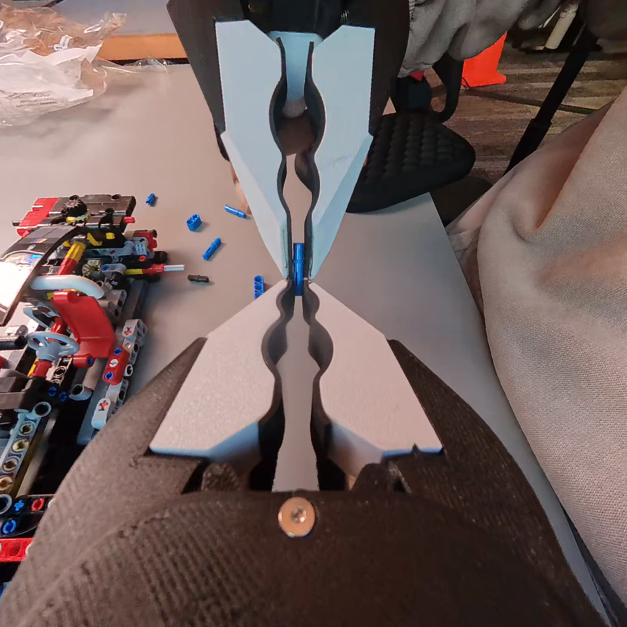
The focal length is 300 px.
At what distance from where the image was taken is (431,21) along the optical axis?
21.1 cm

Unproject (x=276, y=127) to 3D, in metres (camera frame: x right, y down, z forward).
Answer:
(-0.017, -0.083, 0.133)

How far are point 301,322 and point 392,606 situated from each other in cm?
18.2

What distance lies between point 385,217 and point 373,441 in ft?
0.83

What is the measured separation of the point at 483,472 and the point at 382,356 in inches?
1.43

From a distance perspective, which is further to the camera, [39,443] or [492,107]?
[492,107]

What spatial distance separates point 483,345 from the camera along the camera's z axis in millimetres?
212

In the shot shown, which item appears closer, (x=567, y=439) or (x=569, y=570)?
(x=569, y=570)

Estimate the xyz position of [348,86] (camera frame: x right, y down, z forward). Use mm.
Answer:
(14, -92, 122)

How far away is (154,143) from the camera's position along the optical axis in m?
0.36

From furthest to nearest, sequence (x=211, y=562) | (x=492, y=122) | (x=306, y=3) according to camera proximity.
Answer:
(x=492, y=122) → (x=306, y=3) → (x=211, y=562)

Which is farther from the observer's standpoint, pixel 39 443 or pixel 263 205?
pixel 39 443

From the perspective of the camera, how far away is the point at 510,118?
1803mm

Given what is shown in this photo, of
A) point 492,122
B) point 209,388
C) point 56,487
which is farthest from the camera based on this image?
point 492,122

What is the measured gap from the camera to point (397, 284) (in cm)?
24.1

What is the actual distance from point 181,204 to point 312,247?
22.8cm

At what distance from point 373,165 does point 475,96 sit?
229.2cm

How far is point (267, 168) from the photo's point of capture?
12.2cm

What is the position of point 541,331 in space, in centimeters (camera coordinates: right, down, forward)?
(12.5, 1.0, 17.3)

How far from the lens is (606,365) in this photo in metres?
0.15

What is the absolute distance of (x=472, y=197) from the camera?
349mm

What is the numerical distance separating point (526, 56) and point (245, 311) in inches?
132.76

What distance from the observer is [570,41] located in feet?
7.70
